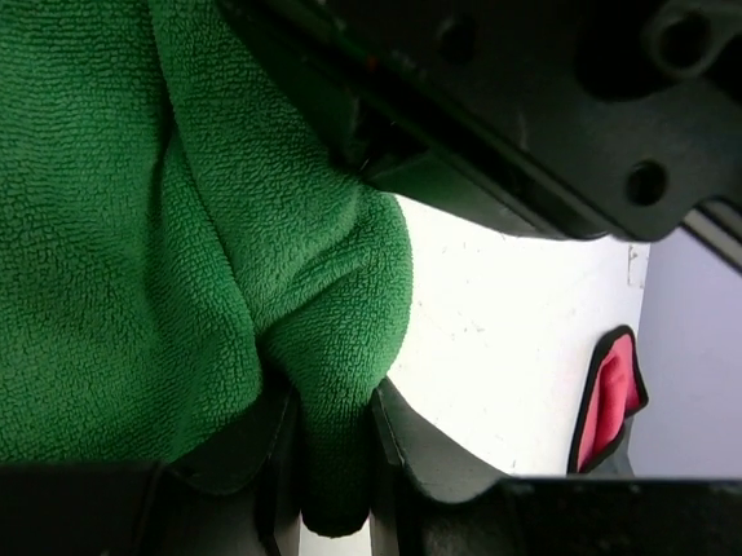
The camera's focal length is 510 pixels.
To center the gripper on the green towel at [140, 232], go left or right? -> Left.
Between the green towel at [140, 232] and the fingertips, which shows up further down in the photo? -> The fingertips.
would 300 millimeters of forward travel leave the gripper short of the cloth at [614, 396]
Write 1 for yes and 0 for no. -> 0
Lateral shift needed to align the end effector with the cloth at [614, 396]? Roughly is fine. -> Right: 25 centimeters.
